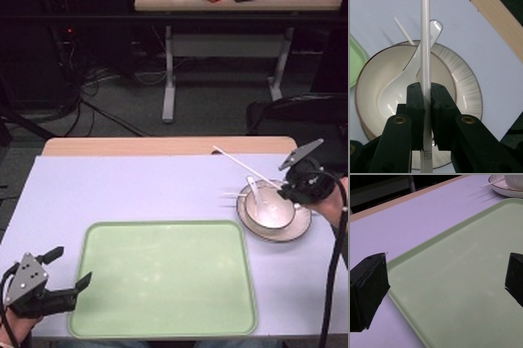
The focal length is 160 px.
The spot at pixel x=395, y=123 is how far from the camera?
About 63 mm
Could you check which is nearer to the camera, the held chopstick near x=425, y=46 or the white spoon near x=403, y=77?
The held chopstick
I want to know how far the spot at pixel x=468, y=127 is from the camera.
About 66 mm
